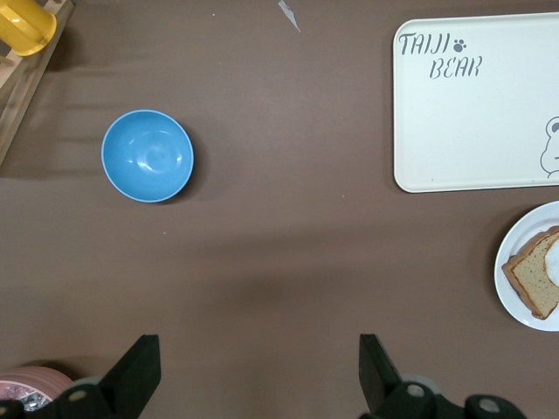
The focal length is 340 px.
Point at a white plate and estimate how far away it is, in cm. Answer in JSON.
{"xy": [540, 218], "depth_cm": 54.9}
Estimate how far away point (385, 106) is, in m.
0.537
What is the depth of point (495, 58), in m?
0.528
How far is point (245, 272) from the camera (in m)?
0.569
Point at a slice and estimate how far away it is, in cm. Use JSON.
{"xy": [527, 271], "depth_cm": 54.0}
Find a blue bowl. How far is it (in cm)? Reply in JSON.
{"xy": [146, 148], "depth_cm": 52.7}
